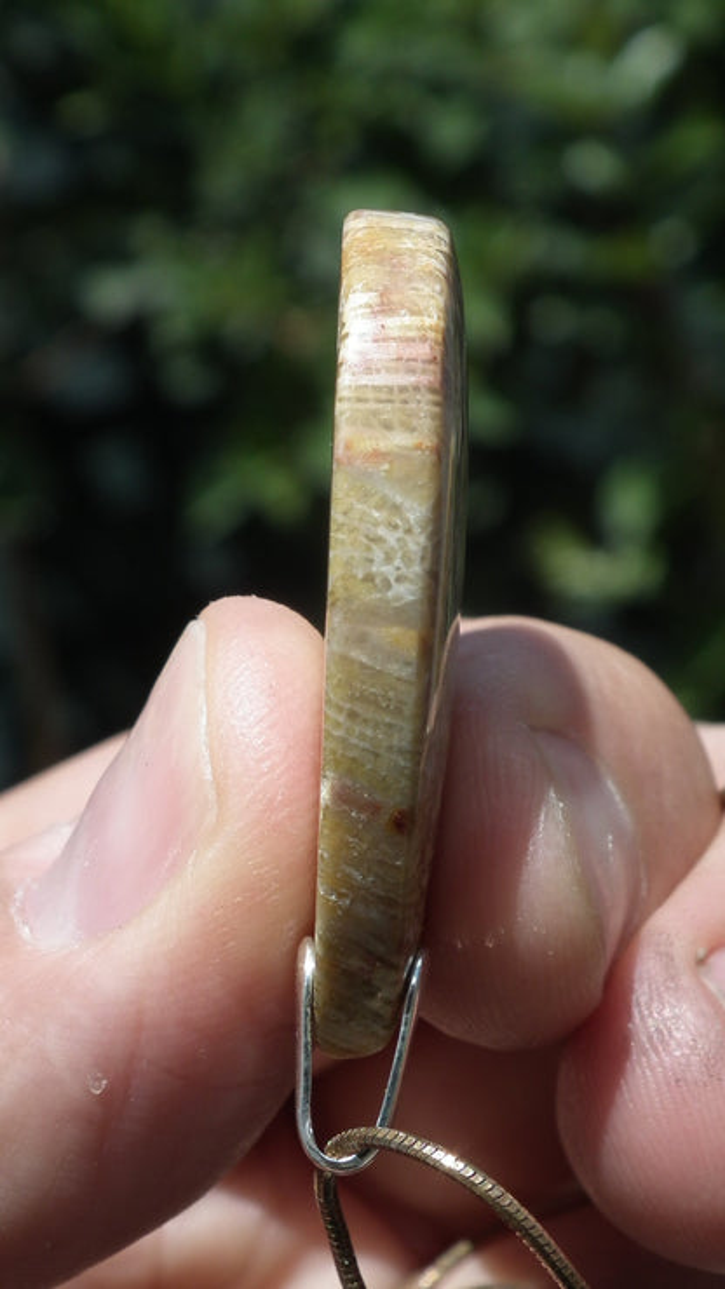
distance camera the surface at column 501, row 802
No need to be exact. Estimated at 4 inches.
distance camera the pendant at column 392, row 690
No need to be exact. Estimated at 4 inches.
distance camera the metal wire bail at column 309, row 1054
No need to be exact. Estimated at 4 inches.
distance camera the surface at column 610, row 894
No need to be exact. Estimated at 5 inches.
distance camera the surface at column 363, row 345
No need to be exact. Estimated at 4 inches.
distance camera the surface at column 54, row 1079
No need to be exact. Estimated at 4 inches.
